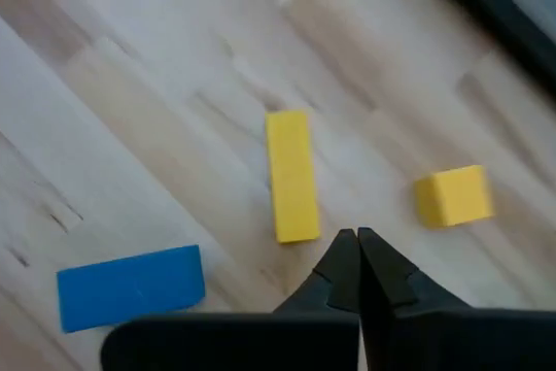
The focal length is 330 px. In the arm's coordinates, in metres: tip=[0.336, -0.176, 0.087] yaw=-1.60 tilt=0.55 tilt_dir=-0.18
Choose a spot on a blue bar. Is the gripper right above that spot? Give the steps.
Blue bar: at (132, 287)
Going straight down, the gripper lands at: (321, 245)
Error right in the image ≈ -0.095 m
Error up in the image ≈ -0.021 m
Image right, in the arm's axes = (cos(yaw), sin(yaw)) = (cos(-1.60), sin(-1.60)) = (-0.029, -1.000)
Image up, in the arm's axes = (-sin(yaw), cos(yaw)) = (1.000, -0.029)
Move = error right * image right + error up * image up = -0.095 * (-0.029, -1.000) + (-0.021) * (1.000, -0.029) = (-0.018, 0.096) m
New position = tip + move = (0.336, -0.176) + (-0.018, 0.096) = (0.318, -0.080) m
Distance to move = sqrt((-0.018)^2 + 0.096^2) = 0.098 m
Lined up (within 0.02 m)? 0.098 >= 0.02, so no
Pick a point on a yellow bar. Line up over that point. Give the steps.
Yellow bar: at (291, 191)
Going straight down, the gripper lands at: (321, 245)
Error right in the image ≈ -0.019 m
Error up in the image ≈ 0.030 m
Image right, in the arm's axes = (cos(yaw), sin(yaw)) = (cos(-1.60), sin(-1.60)) = (-0.029, -1.000)
Image up, in the arm's axes = (-sin(yaw), cos(yaw)) = (1.000, -0.029)
Move = error right * image right + error up * image up = -0.019 * (-0.029, -1.000) + 0.030 * (1.000, -0.029) = (0.031, 0.018) m
New position = tip + move = (0.336, -0.176) + (0.031, 0.018) = (0.367, -0.158) m
Distance to move = sqrt(0.031^2 + 0.018^2) = 0.036 m
Lined up before moving (within 0.02 m)? 0.036 >= 0.02, so no
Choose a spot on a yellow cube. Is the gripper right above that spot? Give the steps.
Yellow cube: at (455, 196)
Going straight down, the gripper lands at: (321, 245)
Error right in the image ≈ 0.071 m
Error up in the image ≈ 0.026 m
Image right, in the arm's axes = (cos(yaw), sin(yaw)) = (cos(-1.60), sin(-1.60)) = (-0.029, -1.000)
Image up, in the arm's axes = (-sin(yaw), cos(yaw)) = (1.000, -0.029)
Move = error right * image right + error up * image up = 0.071 * (-0.029, -1.000) + 0.026 * (1.000, -0.029) = (0.024, -0.072) m
New position = tip + move = (0.336, -0.176) + (0.024, -0.072) = (0.360, -0.248) m
Distance to move = sqrt(0.024^2 + (-0.072)^2) = 0.076 m
Lined up (within 0.02 m)? 0.076 >= 0.02, so no
